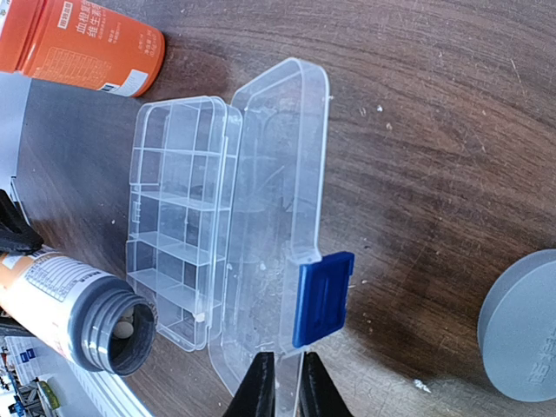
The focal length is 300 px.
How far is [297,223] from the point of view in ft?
0.25

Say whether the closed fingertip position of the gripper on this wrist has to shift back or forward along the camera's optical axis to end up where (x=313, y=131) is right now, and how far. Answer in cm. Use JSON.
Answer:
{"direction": "back", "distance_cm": 2.1}

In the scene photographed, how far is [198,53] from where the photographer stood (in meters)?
0.15

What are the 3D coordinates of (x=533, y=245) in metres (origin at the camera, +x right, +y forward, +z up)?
(0.087, 0.076, -0.014)

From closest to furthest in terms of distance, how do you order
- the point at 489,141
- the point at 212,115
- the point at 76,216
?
the point at 489,141 → the point at 212,115 → the point at 76,216

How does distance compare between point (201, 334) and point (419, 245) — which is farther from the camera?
point (201, 334)

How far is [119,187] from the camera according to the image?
0.19m

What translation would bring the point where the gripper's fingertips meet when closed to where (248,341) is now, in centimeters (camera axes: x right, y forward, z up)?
(-1.8, 3.7, -1.0)

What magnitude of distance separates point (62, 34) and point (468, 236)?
8.12 inches

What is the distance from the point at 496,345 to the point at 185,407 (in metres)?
0.20

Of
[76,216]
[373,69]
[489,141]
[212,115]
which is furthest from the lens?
[76,216]

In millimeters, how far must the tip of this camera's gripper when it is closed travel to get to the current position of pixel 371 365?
40

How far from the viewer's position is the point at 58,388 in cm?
39.5

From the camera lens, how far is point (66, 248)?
0.27 meters

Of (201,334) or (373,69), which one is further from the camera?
(201,334)

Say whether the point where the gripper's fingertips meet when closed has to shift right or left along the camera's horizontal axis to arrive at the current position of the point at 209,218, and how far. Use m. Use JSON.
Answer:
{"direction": "left", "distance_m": 0.034}

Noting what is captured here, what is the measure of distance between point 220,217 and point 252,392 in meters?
0.08

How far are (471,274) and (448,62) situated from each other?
0.254ft

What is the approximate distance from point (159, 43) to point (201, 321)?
0.552ft

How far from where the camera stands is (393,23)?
97mm

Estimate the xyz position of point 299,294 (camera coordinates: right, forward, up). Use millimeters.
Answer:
(4, 72, -22)

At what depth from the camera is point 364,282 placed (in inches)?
4.27

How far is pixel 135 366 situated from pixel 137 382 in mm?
132

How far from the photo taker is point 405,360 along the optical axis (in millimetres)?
100

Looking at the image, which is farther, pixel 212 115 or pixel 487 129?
pixel 212 115

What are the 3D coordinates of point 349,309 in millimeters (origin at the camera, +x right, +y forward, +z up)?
(27, 111, -41)

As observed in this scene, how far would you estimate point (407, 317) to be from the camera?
10.0 centimetres
